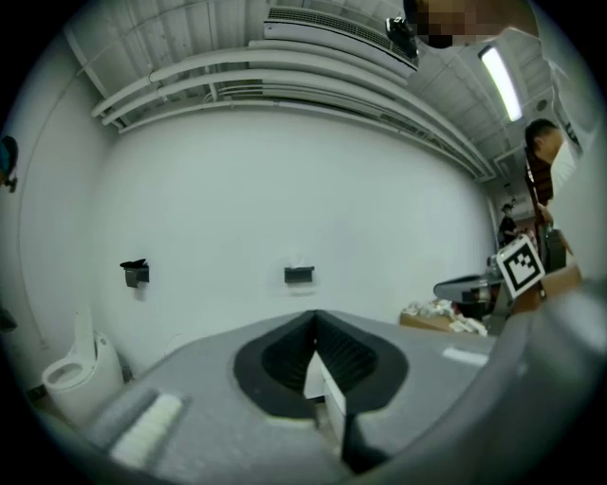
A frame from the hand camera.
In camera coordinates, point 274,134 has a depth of 43 inches.
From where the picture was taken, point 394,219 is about 46 inches away.
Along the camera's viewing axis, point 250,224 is 36 inches out.
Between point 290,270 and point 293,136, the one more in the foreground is point 290,270.
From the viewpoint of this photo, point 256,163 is 40 inches away.
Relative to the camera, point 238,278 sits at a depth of 34 inches.
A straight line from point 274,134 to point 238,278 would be 48 inches long.
